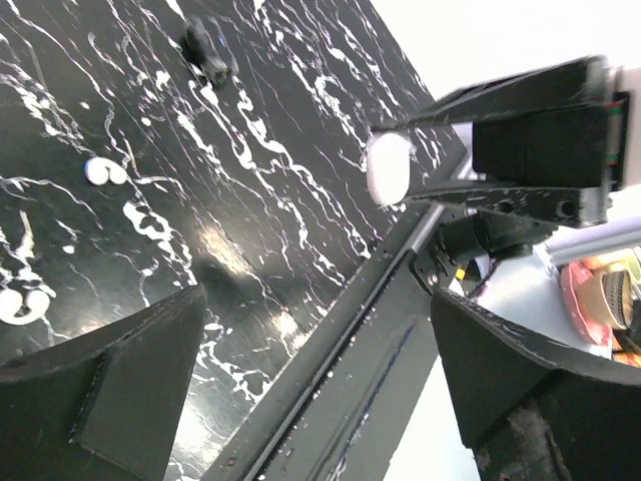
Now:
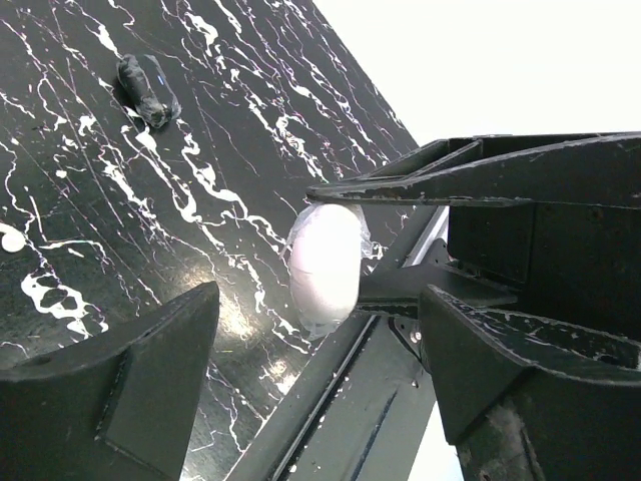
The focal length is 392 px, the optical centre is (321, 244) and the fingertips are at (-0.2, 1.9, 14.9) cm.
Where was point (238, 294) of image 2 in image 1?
[286, 231]
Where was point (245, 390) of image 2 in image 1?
[293, 309]
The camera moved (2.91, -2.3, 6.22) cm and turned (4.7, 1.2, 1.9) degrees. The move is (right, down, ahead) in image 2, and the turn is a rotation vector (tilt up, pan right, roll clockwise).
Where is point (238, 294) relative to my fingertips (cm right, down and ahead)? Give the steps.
Match in image 1: (286, 231)
Lens distortion: small
Without the rotation = (286, 231) rotated by (-4.7, -1.2, -1.9) degrees = (278, 264)
Disparity in x = 278 − 238 = 40 px
Pixels from centre = 278 − 321 = -43 px
Depth = (focal length × move right − pixels from centre × move ahead) / disparity = (392 × 2.91 − (-43) × 6.22) / 40 = (1140.72 − (-267.46)) / 40 = 1408.18 / 40 = 35.2 cm
Right of the camera = (x − centre x) × depth / focal length = (238 − 321) × 35.2 / 392 = -7.5 cm
Down from the camera = (y − centre y) × depth / focal length = (294 − 244) × 35.2 / 392 = 4.5 cm
Offset = (right, down, depth) − fingertips = (-7.5, 4.5, 35.2) − (-0.2, 1.9, 14.9) = (-7.3, 2.6, 20.3) cm
Between the fingers? no
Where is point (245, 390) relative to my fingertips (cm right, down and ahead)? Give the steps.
Match in image 1: (293, 309)
Lens distortion: small
Without the rotation = (293, 309) rotated by (-4.7, -1.2, -1.9) degrees = (287, 344)
Disparity in y = 344 − 390 = -46 px
Pixels from centre = 344 − 244 = 100 px
Depth = (focal length × move down − pixels from centre × move ahead) / disparity = (392 × (-2.3) − 100 × 6.22) / (-46) = (-901.6 − 622) / (-46) = -1523.6 / (-46) = 33.1 cm
Right of the camera = (x − centre x) × depth / focal length = (245 − 321) × 33.1 / 392 = -6.4 cm
Down from the camera = (y − centre y) × depth / focal length = (390 − 244) × 33.1 / 392 = 12.3 cm
Offset = (right, down, depth) − fingertips = (-6.4, 12.3, 33.1) − (-0.2, 1.9, 14.9) = (-6.2, 10.4, 18.2) cm
Between the fingers? no
